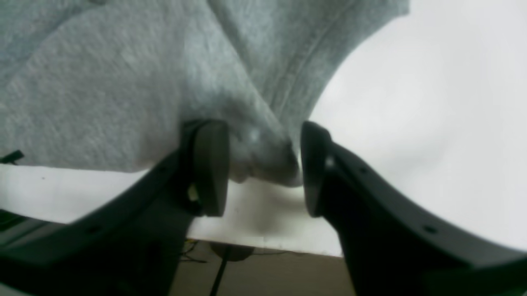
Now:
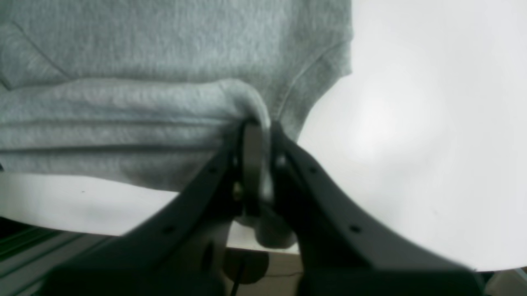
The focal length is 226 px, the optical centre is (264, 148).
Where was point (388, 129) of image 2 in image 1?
[386, 125]
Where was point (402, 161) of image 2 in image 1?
[396, 160]
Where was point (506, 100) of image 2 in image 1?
[512, 102]
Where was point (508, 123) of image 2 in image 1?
[510, 127]
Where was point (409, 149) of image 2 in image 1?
[405, 148]
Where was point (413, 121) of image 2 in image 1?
[413, 118]
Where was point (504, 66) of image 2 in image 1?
[516, 66]
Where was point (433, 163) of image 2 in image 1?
[428, 163]
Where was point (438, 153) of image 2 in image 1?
[434, 154]
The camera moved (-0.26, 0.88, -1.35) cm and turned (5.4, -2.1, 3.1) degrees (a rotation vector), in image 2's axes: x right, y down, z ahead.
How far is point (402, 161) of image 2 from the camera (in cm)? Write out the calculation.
Match in image 1: (396, 160)
Lens distortion: small
Without the rotation = (396, 160) rotated by (-5.4, 2.1, -3.1) degrees = (410, 174)
Parallax in y = 174 - 161 = 13 px
Pixels from centre = 174 - 148 = 26 px
Depth = (focal length * move down - pixels from centre * move ahead) / parallax = (226 * 0.88 - 26 * (-1.35)) / 13 = (198.88 - (-35.1)) / 13 = 233.98 / 13 = 18.0 cm
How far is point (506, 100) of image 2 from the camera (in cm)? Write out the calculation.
Match in image 1: (512, 102)
Lens distortion: too large to triangulate
Estimated depth ~ 16.1 cm
